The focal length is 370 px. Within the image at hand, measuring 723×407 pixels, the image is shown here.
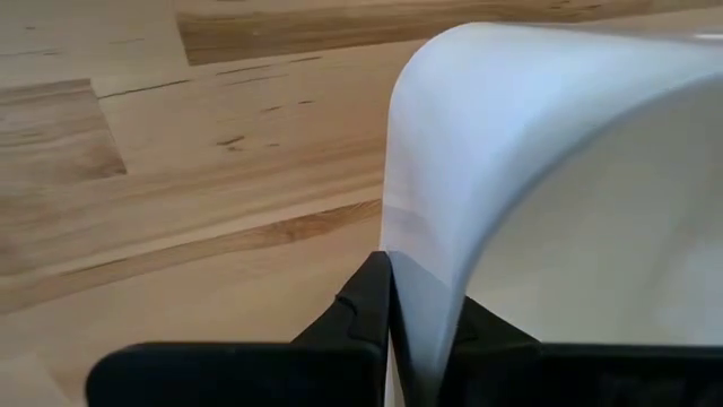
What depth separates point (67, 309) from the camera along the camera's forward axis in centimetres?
19.3

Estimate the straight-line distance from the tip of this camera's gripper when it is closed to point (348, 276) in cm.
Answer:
14.1

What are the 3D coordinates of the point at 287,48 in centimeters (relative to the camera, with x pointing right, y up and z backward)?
(-3.7, 7.5, -17.4)

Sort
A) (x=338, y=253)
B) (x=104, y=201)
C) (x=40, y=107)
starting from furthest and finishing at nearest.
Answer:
(x=338, y=253)
(x=104, y=201)
(x=40, y=107)

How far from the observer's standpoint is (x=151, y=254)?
19.6cm

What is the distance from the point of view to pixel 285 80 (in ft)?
0.589

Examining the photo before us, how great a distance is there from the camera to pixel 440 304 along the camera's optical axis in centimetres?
7.1

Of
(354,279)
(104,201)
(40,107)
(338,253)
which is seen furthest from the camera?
(338,253)

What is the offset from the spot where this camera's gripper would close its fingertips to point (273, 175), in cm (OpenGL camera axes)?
(-5.9, 3.6, -9.0)

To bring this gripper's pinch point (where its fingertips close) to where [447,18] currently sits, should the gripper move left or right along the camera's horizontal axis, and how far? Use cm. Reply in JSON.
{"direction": "right", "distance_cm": 3.4}

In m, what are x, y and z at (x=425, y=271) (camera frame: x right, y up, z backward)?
(0.014, -0.015, -0.085)

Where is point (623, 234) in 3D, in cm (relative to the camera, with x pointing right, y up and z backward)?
(9.7, -1.0, -13.6)

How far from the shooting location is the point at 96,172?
0.169 metres

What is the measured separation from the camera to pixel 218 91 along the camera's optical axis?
0.563 feet

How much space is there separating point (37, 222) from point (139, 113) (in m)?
0.071

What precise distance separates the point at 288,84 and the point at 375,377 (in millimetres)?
170

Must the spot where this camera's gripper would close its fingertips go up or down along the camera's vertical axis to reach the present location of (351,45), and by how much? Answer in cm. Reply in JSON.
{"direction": "up", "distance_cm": 10.0}

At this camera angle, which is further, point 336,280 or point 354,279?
point 336,280

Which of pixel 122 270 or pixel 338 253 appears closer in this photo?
pixel 122 270

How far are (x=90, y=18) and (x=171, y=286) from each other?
0.445 feet

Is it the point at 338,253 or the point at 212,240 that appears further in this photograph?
the point at 338,253

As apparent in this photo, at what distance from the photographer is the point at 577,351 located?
3.5 cm

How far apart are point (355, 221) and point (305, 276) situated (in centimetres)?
4.9

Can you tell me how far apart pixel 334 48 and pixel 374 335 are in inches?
6.18

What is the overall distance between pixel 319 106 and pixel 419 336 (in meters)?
0.145

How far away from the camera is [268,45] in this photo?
0.559ft

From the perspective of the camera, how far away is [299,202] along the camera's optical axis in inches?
8.33
